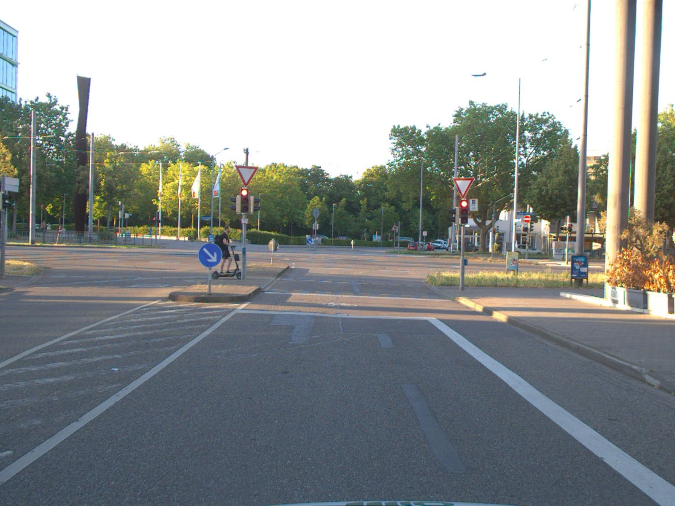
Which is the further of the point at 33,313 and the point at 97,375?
the point at 33,313

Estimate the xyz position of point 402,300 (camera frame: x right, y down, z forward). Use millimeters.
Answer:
(1883, 1296, 19684)

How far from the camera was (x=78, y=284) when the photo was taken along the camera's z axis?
76.4 feet

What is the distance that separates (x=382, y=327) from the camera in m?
13.0

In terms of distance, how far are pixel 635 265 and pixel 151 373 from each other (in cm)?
1265

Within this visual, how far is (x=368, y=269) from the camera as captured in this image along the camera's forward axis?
36202 millimetres

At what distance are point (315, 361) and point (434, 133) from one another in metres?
70.1

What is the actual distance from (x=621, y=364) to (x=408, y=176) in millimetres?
67495

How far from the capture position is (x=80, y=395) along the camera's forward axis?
7.01m

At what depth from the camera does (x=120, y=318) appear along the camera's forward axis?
13.5 meters

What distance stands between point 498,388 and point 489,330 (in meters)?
5.55

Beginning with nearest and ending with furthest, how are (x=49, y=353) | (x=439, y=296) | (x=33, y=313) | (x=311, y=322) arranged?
1. (x=49, y=353)
2. (x=311, y=322)
3. (x=33, y=313)
4. (x=439, y=296)

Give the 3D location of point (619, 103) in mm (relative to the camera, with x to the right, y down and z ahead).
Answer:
(8146, -4119, 19332)

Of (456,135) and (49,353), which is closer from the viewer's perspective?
(49,353)

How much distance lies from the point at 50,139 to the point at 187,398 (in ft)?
267

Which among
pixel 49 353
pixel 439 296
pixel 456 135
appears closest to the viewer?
pixel 49 353

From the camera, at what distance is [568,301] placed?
1864 cm

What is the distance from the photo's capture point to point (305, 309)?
16.0 m

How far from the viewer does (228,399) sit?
270 inches

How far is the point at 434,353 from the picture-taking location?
32.8 feet

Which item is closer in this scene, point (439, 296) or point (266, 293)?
point (266, 293)

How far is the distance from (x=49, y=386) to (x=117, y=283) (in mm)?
16404

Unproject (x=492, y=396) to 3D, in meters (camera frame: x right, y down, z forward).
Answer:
(1.64, 1.45, 7.17)
